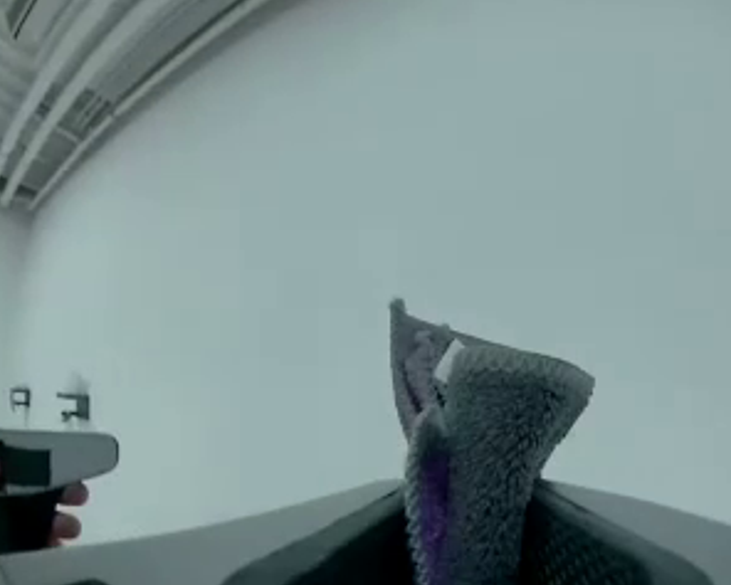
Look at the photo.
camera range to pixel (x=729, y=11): 15 inches
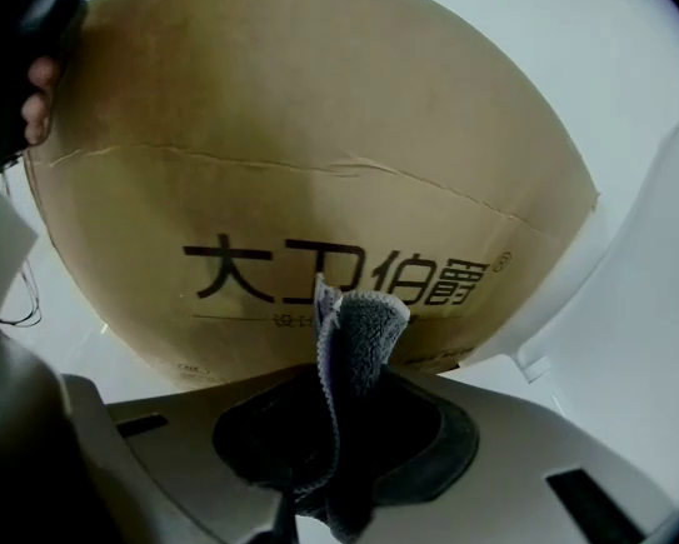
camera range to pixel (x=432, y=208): 6 inches
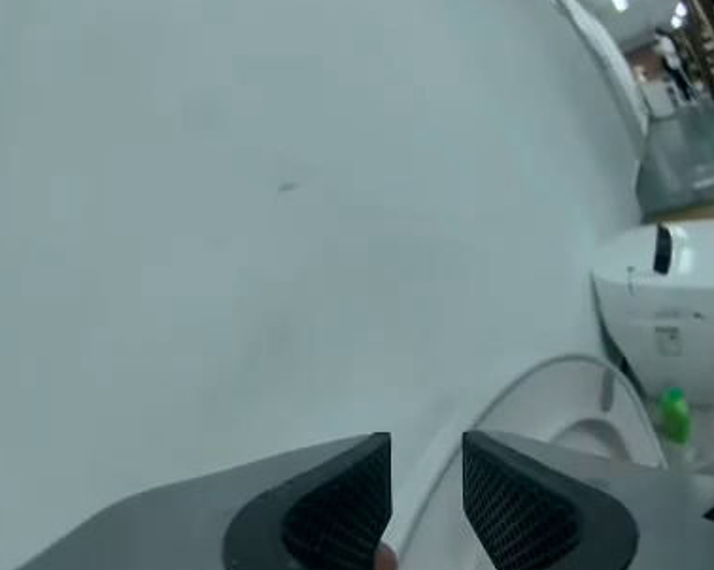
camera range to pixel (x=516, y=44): 23 inches
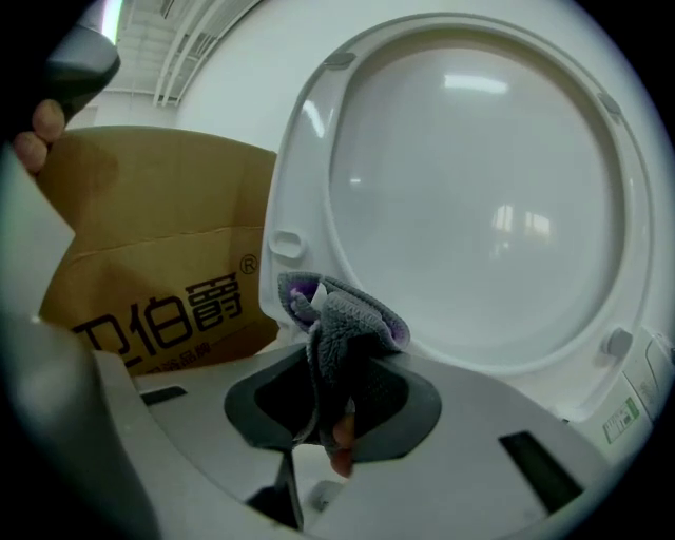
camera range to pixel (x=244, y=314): 9 inches
